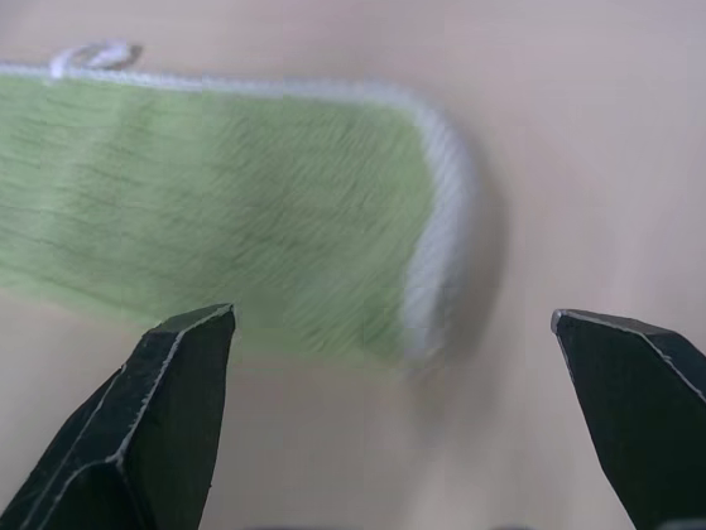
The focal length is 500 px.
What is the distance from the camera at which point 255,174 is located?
0.199 m

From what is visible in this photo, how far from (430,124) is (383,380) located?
10.1cm

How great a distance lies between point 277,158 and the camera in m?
0.200

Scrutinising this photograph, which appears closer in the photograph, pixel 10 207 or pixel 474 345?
pixel 474 345

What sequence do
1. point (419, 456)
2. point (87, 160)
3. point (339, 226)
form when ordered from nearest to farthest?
point (419, 456) → point (339, 226) → point (87, 160)

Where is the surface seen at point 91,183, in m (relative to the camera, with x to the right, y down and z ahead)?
(-0.116, -0.036, 0.223)

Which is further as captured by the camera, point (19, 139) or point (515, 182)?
point (19, 139)

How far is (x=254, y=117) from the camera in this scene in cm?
21.5

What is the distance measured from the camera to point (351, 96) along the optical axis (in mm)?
207

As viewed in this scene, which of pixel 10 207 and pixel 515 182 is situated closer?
pixel 515 182

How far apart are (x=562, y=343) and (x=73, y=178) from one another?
0.717 ft

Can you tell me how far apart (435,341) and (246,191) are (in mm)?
94

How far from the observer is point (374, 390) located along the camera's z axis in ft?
0.499

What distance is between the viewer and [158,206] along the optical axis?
205 mm

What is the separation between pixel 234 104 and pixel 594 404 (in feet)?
0.625

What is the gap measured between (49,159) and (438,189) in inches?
7.33

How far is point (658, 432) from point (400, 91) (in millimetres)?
166

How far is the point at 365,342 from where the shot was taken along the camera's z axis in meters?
0.159

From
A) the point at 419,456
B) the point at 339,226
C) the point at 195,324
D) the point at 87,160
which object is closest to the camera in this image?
the point at 195,324

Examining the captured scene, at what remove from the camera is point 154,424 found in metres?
0.063

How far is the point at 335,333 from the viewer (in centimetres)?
16.2

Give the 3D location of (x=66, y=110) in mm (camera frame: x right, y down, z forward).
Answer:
(-144, -78, 251)

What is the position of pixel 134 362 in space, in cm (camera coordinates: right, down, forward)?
(-3.0, 1.3, 6.9)
